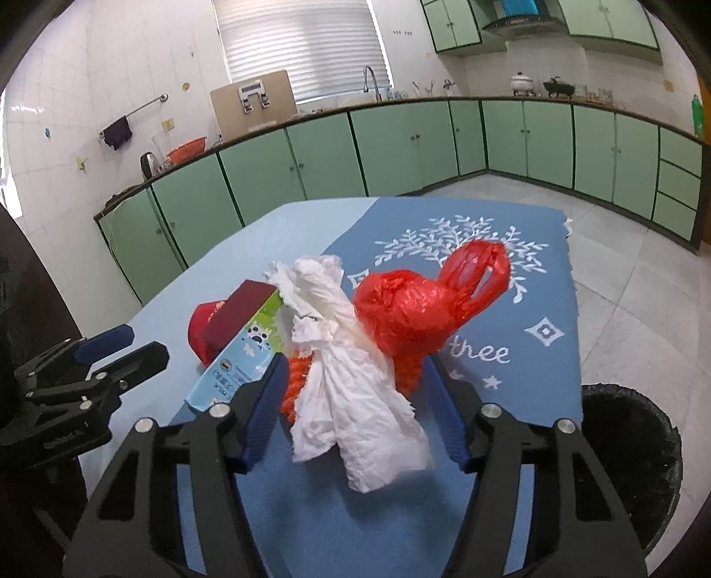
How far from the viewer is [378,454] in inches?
3.88

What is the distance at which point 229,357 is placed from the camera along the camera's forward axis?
168 millimetres

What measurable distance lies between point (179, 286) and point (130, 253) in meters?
1.366

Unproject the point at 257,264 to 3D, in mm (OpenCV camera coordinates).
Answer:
(-147, -39, 382)

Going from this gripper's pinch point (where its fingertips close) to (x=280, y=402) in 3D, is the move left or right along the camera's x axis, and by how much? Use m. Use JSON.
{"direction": "left", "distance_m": 0.032}

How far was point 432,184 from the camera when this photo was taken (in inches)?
80.38

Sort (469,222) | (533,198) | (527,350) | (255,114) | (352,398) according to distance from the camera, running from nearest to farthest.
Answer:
1. (352,398)
2. (527,350)
3. (469,222)
4. (255,114)
5. (533,198)

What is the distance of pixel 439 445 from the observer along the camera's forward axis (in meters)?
0.132

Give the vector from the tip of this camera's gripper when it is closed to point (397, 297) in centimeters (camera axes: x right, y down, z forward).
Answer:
(1.8, -3.4, 0.1)

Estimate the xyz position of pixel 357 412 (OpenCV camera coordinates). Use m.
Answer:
(0.000, 0.051, 0.108)

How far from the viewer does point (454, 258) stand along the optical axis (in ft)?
0.477

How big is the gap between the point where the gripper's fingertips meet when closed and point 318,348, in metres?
0.023

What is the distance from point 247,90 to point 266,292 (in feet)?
5.929

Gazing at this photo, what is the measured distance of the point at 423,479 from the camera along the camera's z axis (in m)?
0.117

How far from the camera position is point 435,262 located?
28.4 cm

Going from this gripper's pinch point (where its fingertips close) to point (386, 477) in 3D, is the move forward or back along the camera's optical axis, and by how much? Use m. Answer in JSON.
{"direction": "back", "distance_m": 0.039}

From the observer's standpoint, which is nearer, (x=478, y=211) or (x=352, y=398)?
(x=352, y=398)

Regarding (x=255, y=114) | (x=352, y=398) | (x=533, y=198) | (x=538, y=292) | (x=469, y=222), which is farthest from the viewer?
(x=533, y=198)

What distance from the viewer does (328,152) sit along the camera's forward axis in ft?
5.152

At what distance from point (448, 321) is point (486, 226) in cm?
25.7

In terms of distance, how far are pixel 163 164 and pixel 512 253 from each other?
183.4cm

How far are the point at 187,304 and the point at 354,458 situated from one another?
345 mm

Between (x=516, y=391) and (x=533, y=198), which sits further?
(x=533, y=198)

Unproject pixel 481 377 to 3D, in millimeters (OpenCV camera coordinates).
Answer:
(82, 57, 160)

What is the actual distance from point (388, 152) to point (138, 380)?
1.952 m

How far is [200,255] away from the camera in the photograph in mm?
1438

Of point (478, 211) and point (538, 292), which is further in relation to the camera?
point (478, 211)
